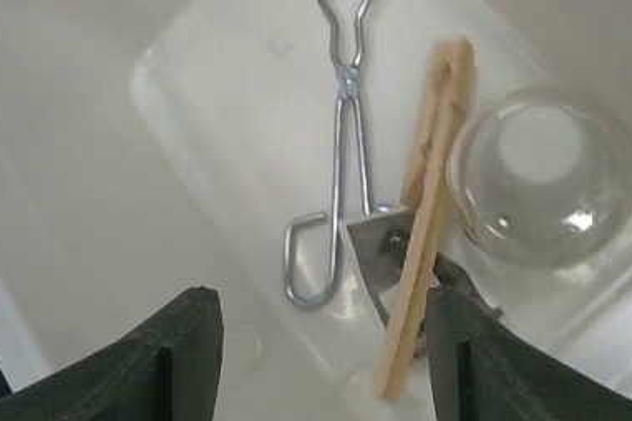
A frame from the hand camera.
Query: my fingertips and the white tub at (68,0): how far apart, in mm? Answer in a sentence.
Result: Measured at the fingertips, my distance to the white tub at (68,0) is 274 millimeters.
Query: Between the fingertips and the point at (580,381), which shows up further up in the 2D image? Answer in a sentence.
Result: The fingertips are further up in the 2D image.
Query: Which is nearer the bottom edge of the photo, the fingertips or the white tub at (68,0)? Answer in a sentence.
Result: The fingertips are nearer the bottom of the photo than the white tub at (68,0).
